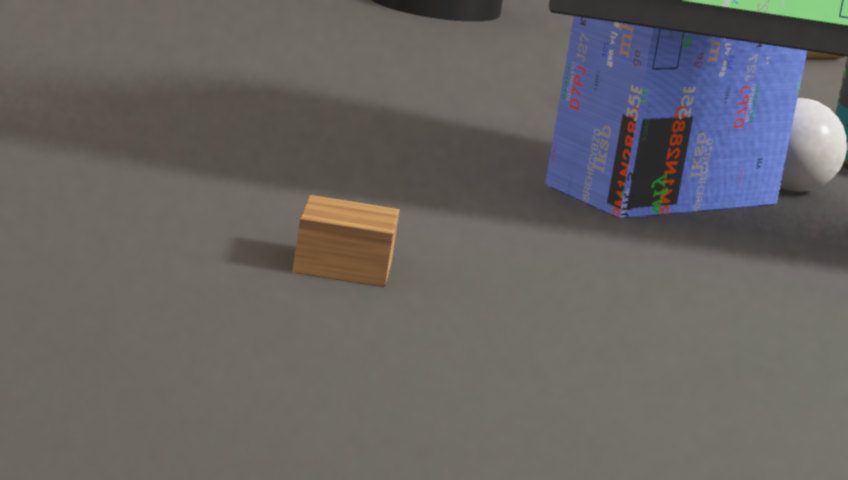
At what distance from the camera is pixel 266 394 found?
69.2 cm

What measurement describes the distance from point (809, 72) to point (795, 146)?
11.22 inches

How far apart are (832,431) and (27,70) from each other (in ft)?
1.419

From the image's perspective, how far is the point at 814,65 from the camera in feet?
4.230

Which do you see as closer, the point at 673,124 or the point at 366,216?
the point at 366,216

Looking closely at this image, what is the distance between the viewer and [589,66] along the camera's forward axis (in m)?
0.938

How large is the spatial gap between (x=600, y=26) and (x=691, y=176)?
0.072 m

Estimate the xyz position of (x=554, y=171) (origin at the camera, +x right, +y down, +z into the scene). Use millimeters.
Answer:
(53, -28, 958)

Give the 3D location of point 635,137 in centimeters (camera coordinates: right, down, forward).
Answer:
(8.2, -4.0, 92.2)

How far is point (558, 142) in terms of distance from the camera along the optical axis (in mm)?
955

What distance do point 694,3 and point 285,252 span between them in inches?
6.98

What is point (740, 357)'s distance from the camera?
79.0 cm

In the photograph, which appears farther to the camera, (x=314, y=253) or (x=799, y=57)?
(x=799, y=57)

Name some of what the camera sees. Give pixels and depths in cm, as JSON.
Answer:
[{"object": "block", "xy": [345, 241], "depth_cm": 80.1}]

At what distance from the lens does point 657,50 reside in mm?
914

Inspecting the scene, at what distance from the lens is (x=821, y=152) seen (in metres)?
0.994

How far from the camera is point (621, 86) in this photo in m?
0.925
